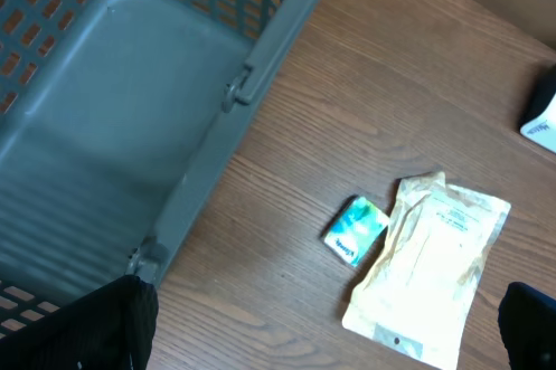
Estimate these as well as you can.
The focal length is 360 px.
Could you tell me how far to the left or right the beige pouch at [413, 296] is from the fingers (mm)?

The sideways correction needed to align the end effector with the beige pouch at [413, 296] is 108 millimetres to the right.

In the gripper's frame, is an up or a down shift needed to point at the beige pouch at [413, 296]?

In the gripper's frame, pointing straight at the beige pouch at [413, 296] requires the gripper to move down.

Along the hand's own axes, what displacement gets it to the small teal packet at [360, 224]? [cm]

The hand-frame displacement from the fingertips to the small teal packet at [360, 224] is 4.5 centimetres to the right, 18.0 centimetres down and 29.6 centimetres forward.

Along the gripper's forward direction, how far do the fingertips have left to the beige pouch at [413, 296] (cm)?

Ignoring sideways offset, the beige pouch at [413, 296] is ahead of the fingertips along the gripper's axis by 25.4 centimetres.

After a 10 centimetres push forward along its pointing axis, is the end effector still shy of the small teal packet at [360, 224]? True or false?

True

